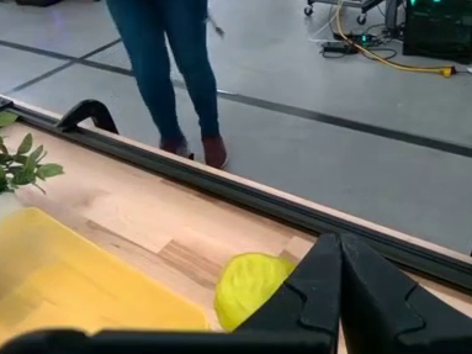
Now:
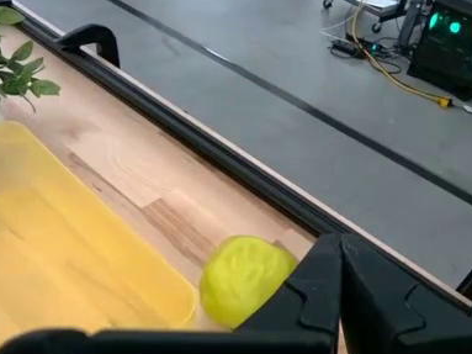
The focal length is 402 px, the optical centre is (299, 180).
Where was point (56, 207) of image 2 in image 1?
[83, 271]
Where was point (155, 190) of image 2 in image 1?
[167, 233]
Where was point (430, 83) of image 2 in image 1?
[428, 56]
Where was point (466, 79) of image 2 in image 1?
[463, 42]
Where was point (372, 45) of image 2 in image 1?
[362, 36]
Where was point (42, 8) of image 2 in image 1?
[49, 95]
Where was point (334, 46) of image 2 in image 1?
[325, 49]
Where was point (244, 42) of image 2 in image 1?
[239, 71]
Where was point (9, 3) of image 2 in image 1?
[11, 104]
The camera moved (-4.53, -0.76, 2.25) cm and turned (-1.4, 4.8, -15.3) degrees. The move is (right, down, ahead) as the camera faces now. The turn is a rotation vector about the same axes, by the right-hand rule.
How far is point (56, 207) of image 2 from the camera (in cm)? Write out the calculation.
Same point in image 1: (83, 271)
Lens distortion: small
With the camera's turn undone = (83, 271) rotated by (1.4, -4.8, 15.3) degrees = (22, 198)
Shift in x = 22 - 56 = -34 px
Pixels from centre = 22 - 299 = -277 px
Depth = (focal length · move right - pixels from centre · move ahead) / shift = (402 · (-4.53) - (-277) · 2.25) / (-34) = (-1821.06 - (-623.25)) / (-34) = -1197.81 / (-34) = 35.2 cm
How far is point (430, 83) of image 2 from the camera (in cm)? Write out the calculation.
Same point in image 1: (428, 56)
Lens distortion: small
With the camera's turn undone = (428, 56) rotated by (1.4, -4.8, 15.3) degrees = (421, 82)
Shift in x = 421 - 430 = -9 px, too small to triangulate
Estimated depth ≈ 268.8 cm
